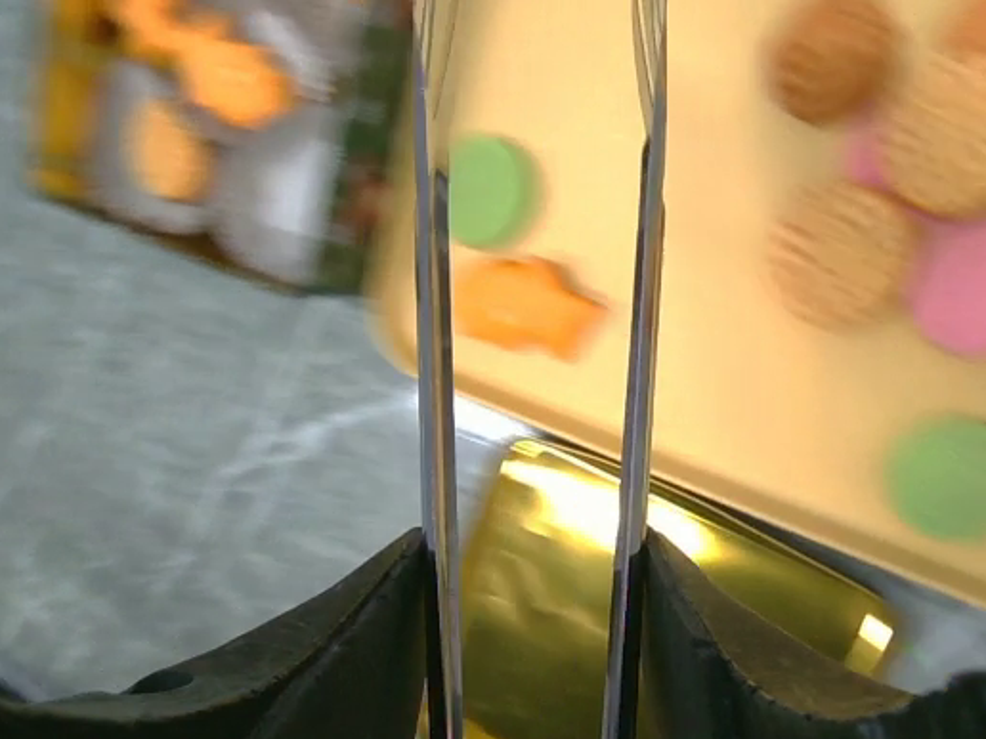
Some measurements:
**Question:** If the green cookie at pixel [956, 472] and the orange fish cookie at pixel [514, 304] were packed in a box in reverse order from how the photo shows them, which side would the green cookie at pixel [956, 472] be on, left or right? Answer in JSON.
**Answer:** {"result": "left"}

**Question:** If the robot collected items in top-down order as shown in the photo, which of the orange fish cookie at pixel [514, 304] or the green cookie at pixel [956, 472] would be collected later? Answer in JSON.
**Answer:** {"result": "the green cookie"}

**Question:** Trading the positions of the green cookie at pixel [956, 472] and the orange fish cookie at pixel [514, 304], which of them, the orange fish cookie at pixel [514, 304] or the green cookie at pixel [956, 472], moves to the right? Answer in JSON.
**Answer:** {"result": "the orange fish cookie"}

**Question:** If the photo is trimmed a little at a time from the top, which of the orange fish cookie at pixel [514, 304] or the green cookie at pixel [956, 472] gets cut off first? Answer in JSON.
**Answer:** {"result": "the orange fish cookie"}

